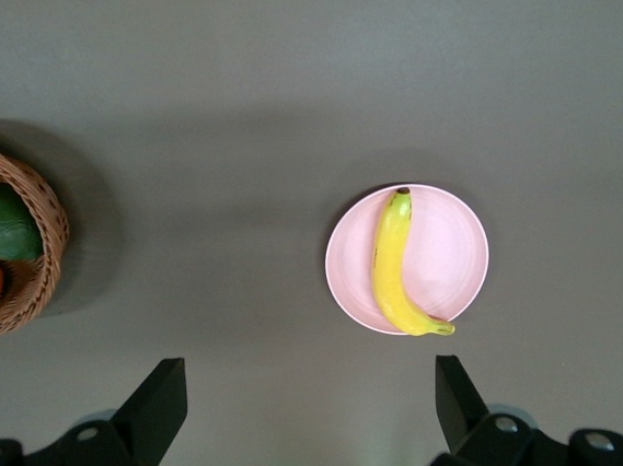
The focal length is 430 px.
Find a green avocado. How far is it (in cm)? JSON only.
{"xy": [13, 237], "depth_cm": 43.9}
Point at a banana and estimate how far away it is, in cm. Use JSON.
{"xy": [400, 311], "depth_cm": 51.3}
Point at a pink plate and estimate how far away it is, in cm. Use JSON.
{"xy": [447, 256], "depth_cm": 52.6}
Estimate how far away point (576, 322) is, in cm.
56.3
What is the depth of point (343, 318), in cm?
55.7
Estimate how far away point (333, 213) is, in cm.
51.4
